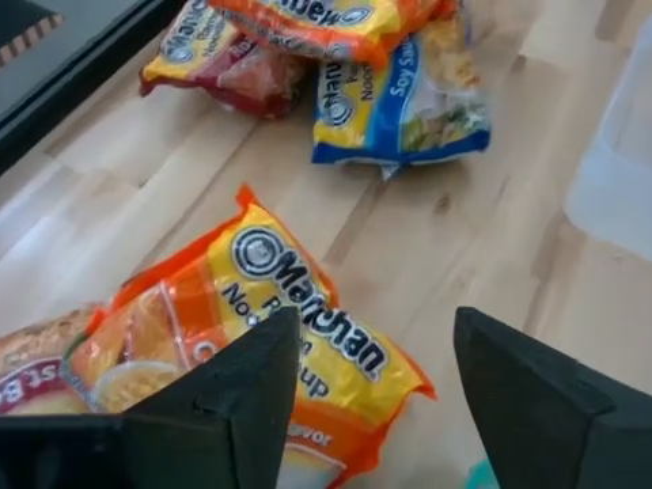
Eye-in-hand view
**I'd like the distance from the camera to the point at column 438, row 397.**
0.22 m

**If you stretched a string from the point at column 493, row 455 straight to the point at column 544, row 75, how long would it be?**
0.31 m

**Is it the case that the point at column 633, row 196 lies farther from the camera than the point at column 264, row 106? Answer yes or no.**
No

